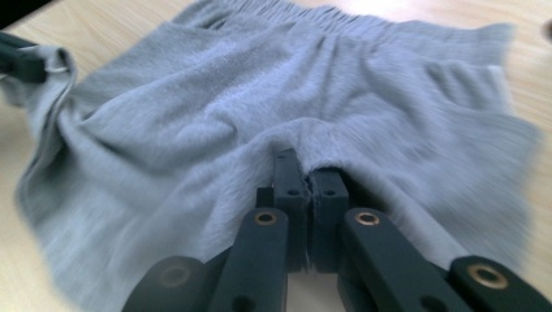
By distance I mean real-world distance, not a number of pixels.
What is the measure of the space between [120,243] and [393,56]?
24.4 centimetres

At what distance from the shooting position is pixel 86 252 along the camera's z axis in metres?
0.19

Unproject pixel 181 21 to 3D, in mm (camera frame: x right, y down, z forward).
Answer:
(-100, -146, 303)

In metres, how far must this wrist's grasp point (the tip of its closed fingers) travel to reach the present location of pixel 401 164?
0.10

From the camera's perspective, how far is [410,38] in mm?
243

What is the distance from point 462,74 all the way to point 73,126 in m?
0.30

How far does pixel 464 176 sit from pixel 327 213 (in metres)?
0.13

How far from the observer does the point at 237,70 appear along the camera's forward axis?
0.798ft

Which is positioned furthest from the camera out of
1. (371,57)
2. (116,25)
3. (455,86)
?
(116,25)

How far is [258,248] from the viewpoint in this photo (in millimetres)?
61

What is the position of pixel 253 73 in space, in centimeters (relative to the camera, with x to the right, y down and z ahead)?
(-1.8, -7.1, 24.1)

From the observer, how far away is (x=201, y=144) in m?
0.21

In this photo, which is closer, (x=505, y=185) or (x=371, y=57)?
(x=505, y=185)

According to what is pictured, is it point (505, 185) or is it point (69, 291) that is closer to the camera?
point (505, 185)

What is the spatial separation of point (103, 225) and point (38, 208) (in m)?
0.06

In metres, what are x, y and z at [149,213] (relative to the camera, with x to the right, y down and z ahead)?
(-0.086, 0.039, 0.193)

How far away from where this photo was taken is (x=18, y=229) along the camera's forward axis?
220 mm

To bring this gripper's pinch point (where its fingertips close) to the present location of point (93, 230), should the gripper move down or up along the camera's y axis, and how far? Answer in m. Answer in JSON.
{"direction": "down", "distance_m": 0.043}

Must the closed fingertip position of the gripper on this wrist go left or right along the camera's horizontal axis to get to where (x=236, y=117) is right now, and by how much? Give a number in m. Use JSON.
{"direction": "left", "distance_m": 0.037}

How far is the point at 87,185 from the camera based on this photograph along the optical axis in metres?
0.21

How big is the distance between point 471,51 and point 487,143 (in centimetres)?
10.1

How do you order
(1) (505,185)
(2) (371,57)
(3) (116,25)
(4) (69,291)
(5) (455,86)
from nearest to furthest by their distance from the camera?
(1) (505,185)
(4) (69,291)
(5) (455,86)
(2) (371,57)
(3) (116,25)

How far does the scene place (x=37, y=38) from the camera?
14.21 inches

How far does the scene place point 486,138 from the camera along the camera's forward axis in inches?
6.84

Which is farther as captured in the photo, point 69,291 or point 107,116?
point 107,116

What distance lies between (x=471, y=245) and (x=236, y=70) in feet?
0.68

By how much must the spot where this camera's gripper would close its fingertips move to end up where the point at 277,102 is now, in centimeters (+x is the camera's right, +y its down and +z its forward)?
(-0.7, -4.9, 9.9)
